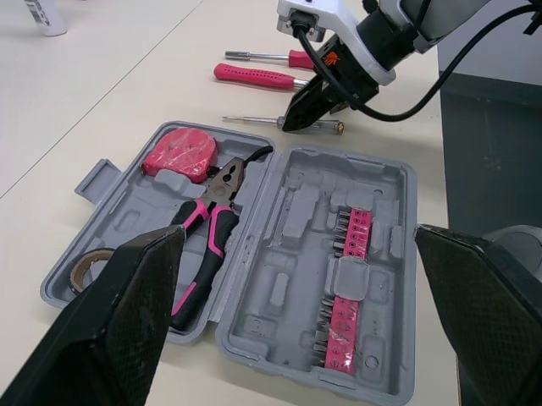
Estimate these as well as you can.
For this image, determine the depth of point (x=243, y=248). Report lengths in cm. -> 24.3
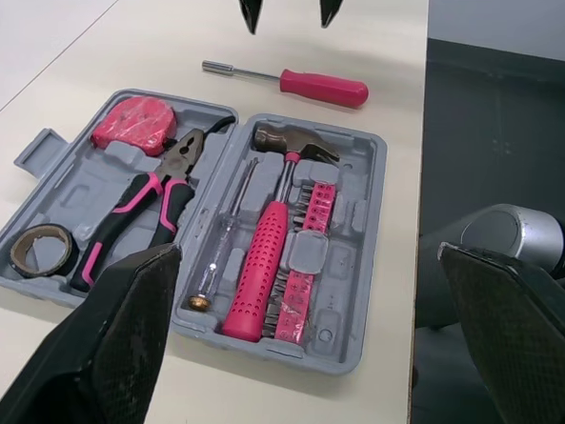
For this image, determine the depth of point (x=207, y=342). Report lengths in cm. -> 21.7
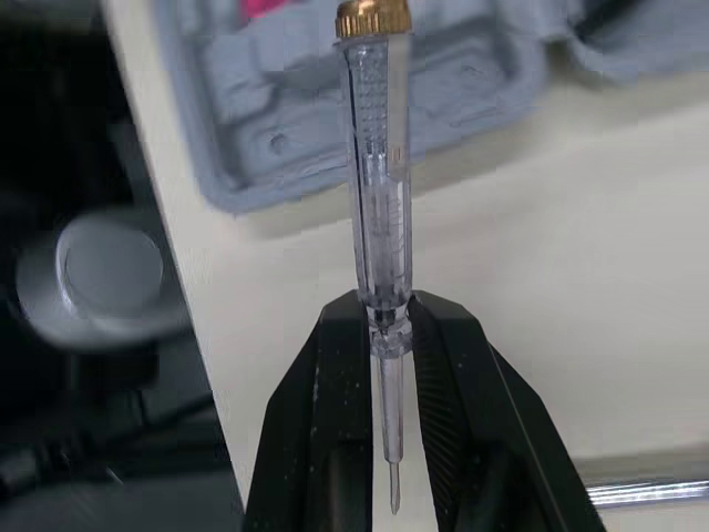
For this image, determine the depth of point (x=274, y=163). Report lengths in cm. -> 15.2
